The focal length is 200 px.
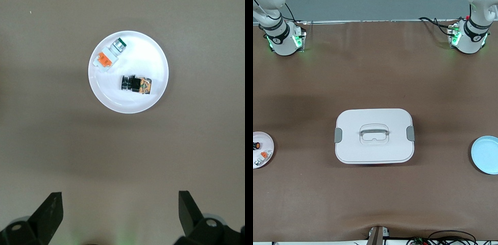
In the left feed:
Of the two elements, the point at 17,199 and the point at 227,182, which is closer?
the point at 227,182

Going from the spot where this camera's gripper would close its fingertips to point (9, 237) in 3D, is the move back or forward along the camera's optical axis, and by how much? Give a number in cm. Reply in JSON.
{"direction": "back", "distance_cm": 6.5}

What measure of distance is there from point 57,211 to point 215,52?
43.8cm

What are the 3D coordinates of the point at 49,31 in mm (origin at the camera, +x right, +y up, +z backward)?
(-167, 208, -461)

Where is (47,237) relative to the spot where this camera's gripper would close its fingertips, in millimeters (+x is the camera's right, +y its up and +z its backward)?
(-46, -12, 38)

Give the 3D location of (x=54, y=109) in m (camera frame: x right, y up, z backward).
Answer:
(-0.175, 0.033, -0.517)

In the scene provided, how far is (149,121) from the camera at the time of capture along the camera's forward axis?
494 millimetres

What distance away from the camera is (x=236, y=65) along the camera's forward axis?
1.403 feet

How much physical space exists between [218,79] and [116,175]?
1.179ft

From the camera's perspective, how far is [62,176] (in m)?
0.58

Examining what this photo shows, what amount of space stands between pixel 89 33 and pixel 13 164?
425 millimetres

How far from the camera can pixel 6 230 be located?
0.342 feet

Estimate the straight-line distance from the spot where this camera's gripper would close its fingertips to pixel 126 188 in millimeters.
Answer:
417

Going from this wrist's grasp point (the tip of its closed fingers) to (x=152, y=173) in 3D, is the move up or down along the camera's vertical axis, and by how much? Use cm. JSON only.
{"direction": "down", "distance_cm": 8.0}

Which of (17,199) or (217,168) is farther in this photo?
(17,199)

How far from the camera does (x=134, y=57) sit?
1.474 feet

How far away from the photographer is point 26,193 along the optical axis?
0.61m

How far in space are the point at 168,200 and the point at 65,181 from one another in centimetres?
29.9

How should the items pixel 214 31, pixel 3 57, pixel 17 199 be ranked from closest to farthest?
pixel 214 31 → pixel 3 57 → pixel 17 199

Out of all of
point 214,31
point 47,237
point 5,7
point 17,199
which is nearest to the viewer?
point 47,237

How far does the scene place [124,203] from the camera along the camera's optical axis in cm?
57.8

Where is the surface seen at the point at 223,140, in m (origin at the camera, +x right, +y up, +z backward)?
(0.255, -0.044, -0.481)

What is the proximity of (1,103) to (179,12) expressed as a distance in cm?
48.9

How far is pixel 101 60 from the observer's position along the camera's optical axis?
43.7 centimetres

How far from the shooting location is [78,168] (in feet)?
1.84

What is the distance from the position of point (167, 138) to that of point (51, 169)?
13.25 inches

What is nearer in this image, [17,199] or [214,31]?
[214,31]
